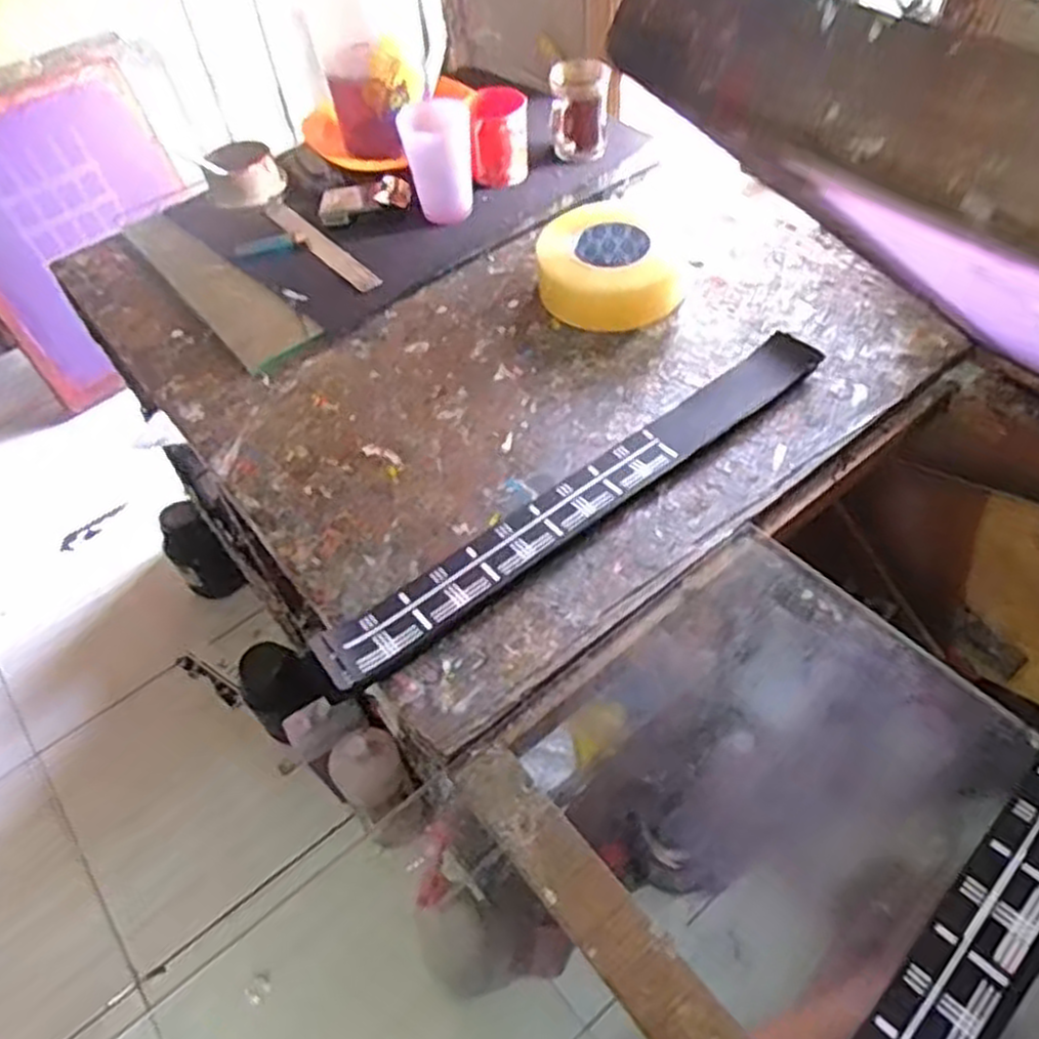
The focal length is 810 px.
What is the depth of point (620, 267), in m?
0.787
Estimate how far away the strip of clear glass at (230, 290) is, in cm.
89.3
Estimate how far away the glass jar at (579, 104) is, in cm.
95.4
